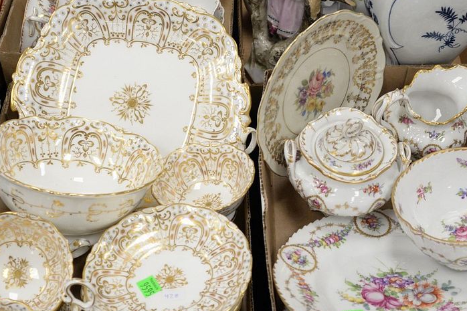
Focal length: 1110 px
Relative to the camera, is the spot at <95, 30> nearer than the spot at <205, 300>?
No
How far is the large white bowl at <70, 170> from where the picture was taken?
Roughly 1120mm
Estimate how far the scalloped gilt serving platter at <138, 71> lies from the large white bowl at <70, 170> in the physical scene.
Roughly 146mm
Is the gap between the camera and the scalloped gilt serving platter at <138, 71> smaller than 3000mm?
Yes
